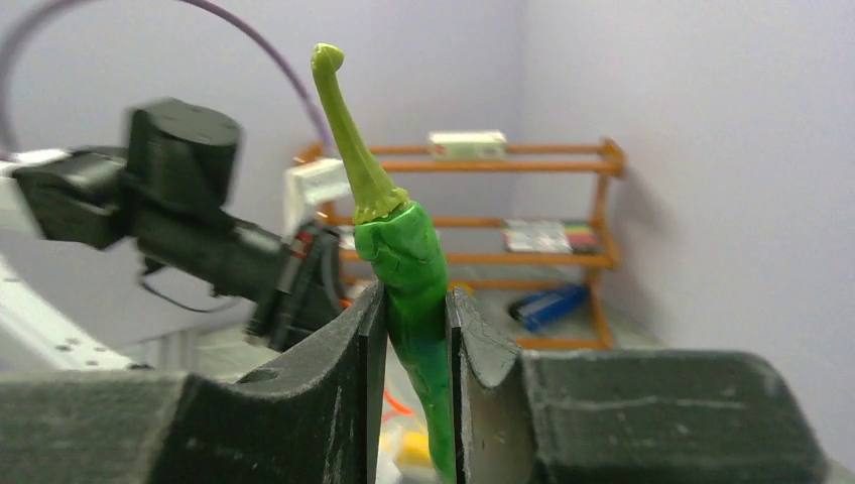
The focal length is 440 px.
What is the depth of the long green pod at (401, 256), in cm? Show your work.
Actual size ≈ 2.1 cm
Opposite edges: (372, 268), (439, 243)
Size in the image = √((439 - 372)² + (268 - 243)²) = 72 px
Depth = focal length · actual size / size in the image = 440 · 2.1 / 72 = 12.8 cm
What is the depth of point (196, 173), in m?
0.301
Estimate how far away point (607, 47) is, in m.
0.690
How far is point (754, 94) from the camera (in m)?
0.515
